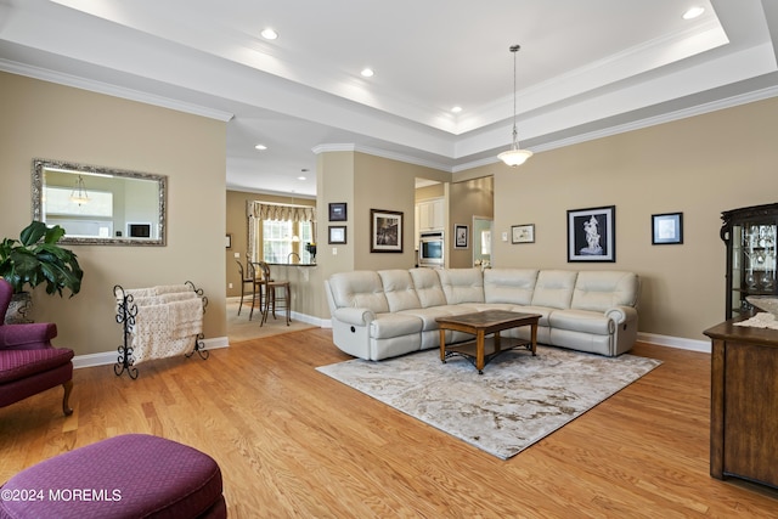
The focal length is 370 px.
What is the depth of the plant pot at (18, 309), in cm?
308.5
